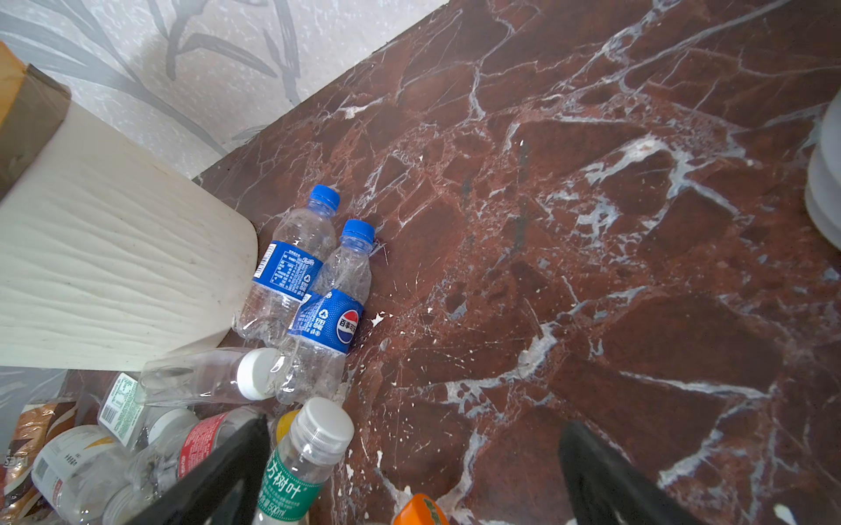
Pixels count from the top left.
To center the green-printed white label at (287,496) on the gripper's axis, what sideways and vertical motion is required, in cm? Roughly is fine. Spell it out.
left: eight centimetres, down: twelve centimetres
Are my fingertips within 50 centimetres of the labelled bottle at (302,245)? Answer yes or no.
yes
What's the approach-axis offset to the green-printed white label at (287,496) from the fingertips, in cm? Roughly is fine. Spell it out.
five centimetres
